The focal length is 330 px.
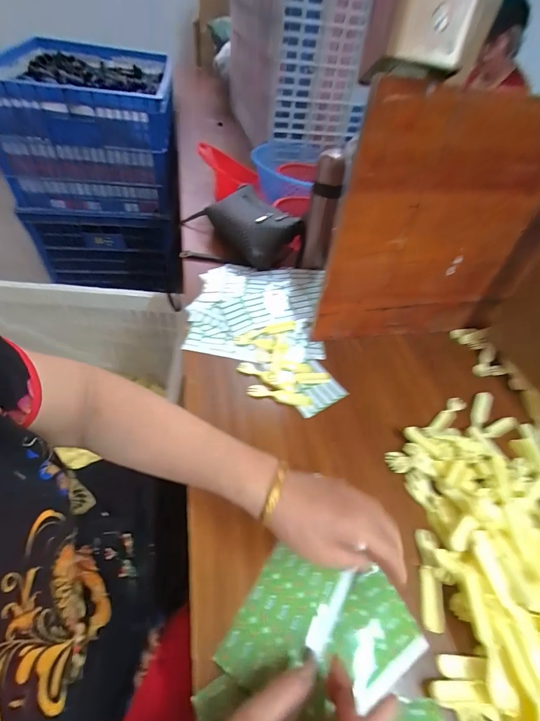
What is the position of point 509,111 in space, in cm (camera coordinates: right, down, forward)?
(29.3, -30.3, 40.0)

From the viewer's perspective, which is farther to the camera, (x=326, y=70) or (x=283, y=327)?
(x=326, y=70)

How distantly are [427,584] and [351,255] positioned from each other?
1.466 ft

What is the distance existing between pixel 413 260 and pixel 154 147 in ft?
3.91

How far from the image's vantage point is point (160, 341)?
1.09m

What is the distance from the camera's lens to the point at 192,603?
0.36 m

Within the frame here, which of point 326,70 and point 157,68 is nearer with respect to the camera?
point 326,70

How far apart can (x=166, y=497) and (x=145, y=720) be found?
32.5cm

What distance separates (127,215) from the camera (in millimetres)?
1460

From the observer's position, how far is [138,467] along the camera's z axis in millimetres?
350

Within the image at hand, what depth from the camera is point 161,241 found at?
5.040 ft

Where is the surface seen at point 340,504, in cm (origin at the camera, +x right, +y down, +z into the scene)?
(6.7, 13.6, 31.0)

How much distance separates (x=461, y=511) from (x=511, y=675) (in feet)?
0.53

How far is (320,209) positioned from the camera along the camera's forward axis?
0.68 meters

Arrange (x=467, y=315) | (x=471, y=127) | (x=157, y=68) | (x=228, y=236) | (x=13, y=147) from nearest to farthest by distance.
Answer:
(x=471, y=127), (x=467, y=315), (x=228, y=236), (x=13, y=147), (x=157, y=68)

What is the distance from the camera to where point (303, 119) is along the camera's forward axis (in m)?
1.12

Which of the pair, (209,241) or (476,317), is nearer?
(476,317)

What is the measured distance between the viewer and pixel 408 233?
19.86 inches

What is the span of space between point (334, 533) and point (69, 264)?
1728 millimetres

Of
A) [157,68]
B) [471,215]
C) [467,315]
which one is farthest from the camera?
[157,68]

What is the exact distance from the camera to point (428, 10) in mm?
314

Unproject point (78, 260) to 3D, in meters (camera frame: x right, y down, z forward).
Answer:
(-0.913, -0.475, 1.556)

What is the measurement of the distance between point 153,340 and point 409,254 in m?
0.83
